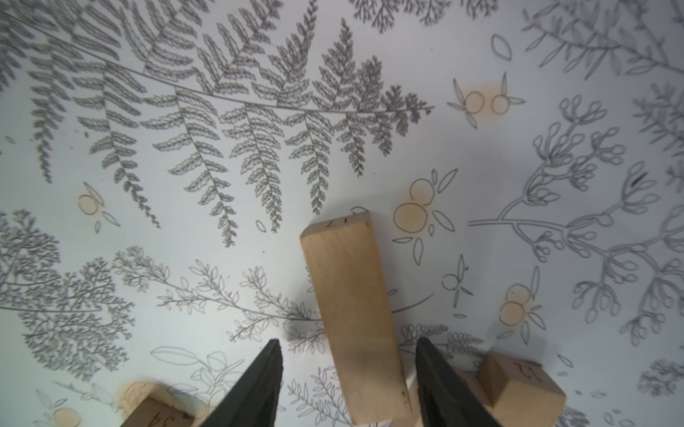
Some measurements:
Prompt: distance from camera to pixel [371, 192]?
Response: ~3.7 in

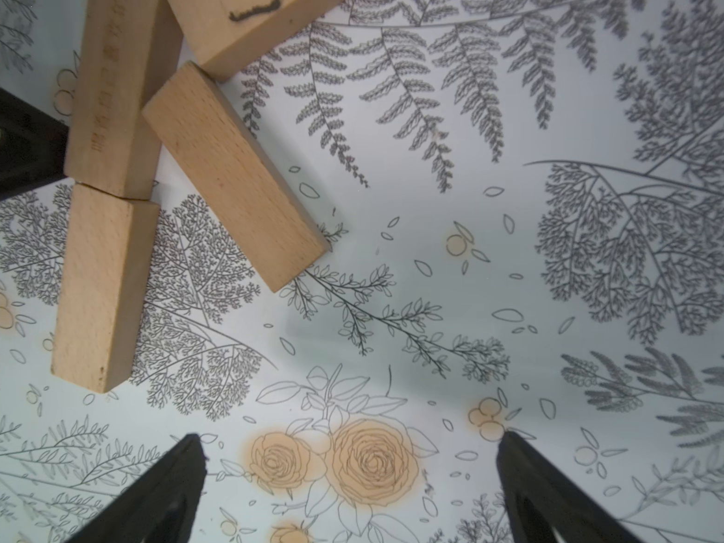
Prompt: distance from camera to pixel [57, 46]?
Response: ~4.6 in

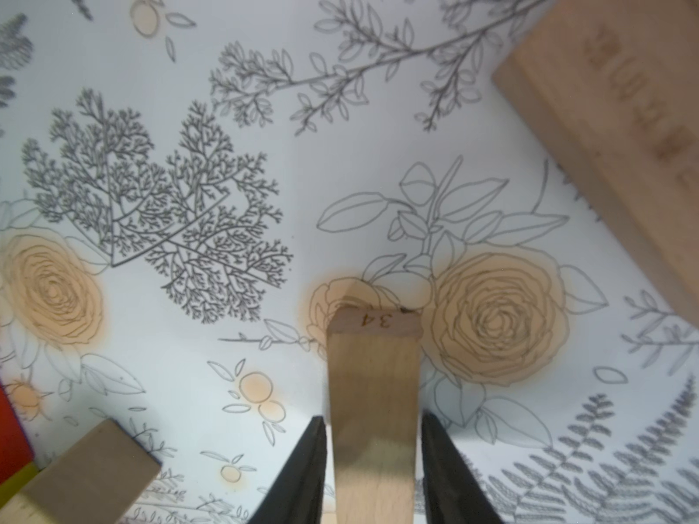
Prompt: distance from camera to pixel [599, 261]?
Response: ~2.8 in

